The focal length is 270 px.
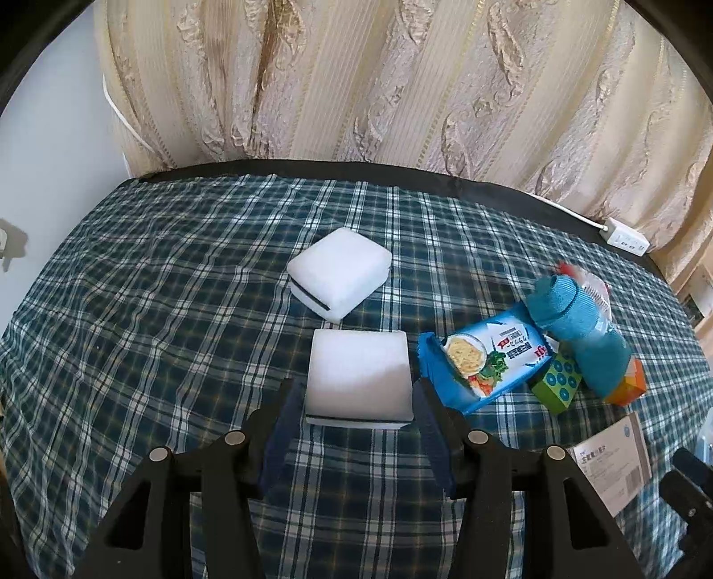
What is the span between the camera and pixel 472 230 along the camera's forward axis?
27.0 centimetres

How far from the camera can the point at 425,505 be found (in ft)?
0.36

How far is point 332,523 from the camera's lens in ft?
0.34

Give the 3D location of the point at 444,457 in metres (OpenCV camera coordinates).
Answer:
(0.026, 0.043, 0.072)

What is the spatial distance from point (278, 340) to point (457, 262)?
0.17 m

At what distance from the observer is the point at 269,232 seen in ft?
0.77

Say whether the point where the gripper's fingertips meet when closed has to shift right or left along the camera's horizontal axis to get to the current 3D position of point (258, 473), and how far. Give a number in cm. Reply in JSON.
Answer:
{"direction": "left", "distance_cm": 2.7}

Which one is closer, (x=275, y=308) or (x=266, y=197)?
(x=275, y=308)

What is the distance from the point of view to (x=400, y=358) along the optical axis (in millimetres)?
132

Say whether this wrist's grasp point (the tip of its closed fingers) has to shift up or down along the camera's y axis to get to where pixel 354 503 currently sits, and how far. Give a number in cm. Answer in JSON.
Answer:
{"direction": "down", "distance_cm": 5.7}

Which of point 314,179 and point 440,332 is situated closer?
point 440,332

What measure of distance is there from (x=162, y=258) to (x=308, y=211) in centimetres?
15.1

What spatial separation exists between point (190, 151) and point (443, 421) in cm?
45.4

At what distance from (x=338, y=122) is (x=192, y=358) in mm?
323

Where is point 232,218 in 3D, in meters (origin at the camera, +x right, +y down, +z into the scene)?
(-0.128, -0.097, 0.247)

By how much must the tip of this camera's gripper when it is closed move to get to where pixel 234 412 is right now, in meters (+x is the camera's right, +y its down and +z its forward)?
(-0.068, 0.020, 0.002)

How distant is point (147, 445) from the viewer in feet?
0.36

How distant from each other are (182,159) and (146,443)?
0.41 m

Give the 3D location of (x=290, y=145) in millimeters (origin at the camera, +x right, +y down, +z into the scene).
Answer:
(-96, -238, 328)

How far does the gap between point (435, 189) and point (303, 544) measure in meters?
0.37

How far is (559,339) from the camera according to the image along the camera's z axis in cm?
15.2

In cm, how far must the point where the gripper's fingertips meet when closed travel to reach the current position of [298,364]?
4.4

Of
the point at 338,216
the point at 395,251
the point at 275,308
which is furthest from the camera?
the point at 338,216

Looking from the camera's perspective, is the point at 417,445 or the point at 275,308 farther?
the point at 275,308

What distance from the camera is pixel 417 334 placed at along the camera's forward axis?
0.18m

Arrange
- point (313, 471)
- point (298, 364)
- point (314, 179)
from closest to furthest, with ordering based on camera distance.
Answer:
point (313, 471) < point (298, 364) < point (314, 179)

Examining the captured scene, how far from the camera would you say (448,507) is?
0.358 ft
